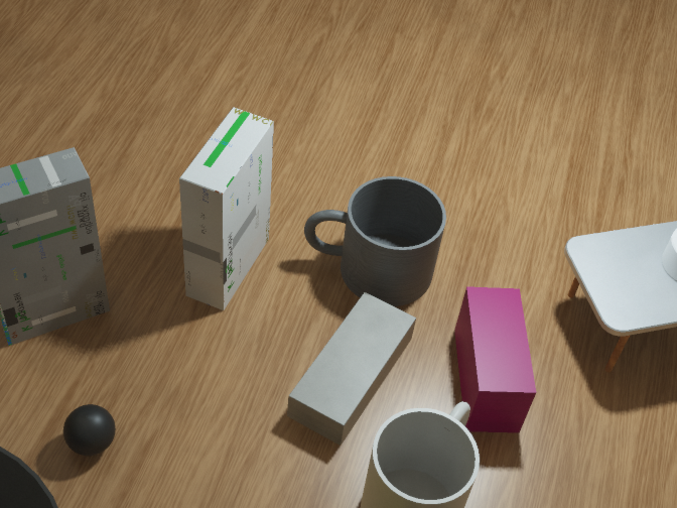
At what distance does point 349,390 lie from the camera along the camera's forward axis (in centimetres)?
82.9

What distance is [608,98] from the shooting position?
3.749ft

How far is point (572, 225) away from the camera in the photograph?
1012mm

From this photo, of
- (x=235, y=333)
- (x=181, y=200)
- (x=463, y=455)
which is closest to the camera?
(x=463, y=455)

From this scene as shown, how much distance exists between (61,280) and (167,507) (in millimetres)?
205

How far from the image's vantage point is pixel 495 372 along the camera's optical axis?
2.672 feet

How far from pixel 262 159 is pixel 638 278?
0.338m

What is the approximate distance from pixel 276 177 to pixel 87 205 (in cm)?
26.8

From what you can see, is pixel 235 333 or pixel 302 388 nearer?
pixel 302 388

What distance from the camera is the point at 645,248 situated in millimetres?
896

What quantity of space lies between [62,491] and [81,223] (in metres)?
0.208

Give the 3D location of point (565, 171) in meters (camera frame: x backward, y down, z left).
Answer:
(-1.060, -0.086, -0.237)

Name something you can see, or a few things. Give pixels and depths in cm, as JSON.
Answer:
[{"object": "mug", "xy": [388, 224], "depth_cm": 96.8}, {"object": "box", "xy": [227, 207], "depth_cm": 81.6}, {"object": "block", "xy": [351, 368], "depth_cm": 84.3}]

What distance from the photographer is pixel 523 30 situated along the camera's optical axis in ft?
3.970

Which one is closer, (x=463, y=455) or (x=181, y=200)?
(x=463, y=455)

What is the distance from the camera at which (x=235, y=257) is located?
88.5cm

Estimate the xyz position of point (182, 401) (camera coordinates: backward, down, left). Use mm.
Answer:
(-847, 123, 129)

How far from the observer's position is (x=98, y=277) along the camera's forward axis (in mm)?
860
